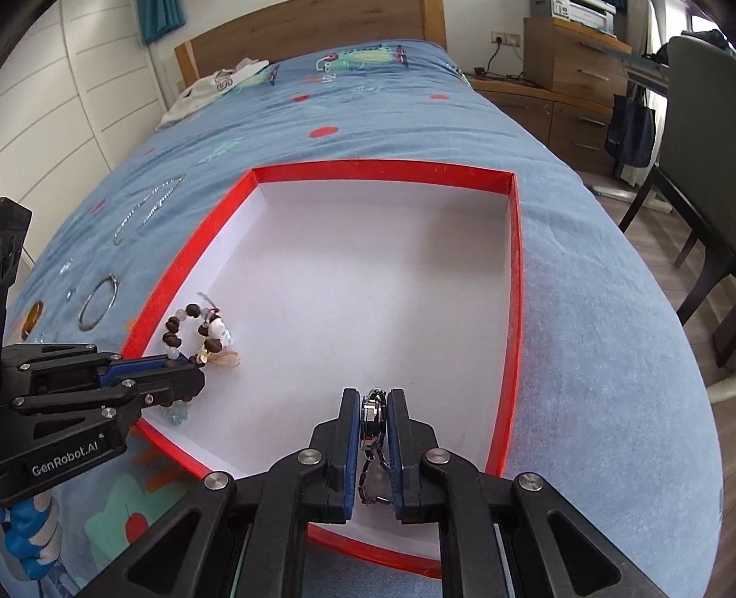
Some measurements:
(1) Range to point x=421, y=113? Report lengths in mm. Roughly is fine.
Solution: 424
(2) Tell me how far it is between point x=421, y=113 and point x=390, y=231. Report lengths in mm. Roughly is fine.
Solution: 348
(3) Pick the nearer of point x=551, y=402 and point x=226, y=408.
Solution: point x=551, y=402
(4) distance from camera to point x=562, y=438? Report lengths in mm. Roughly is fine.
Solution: 102
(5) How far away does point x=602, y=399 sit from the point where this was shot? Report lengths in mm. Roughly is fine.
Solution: 108
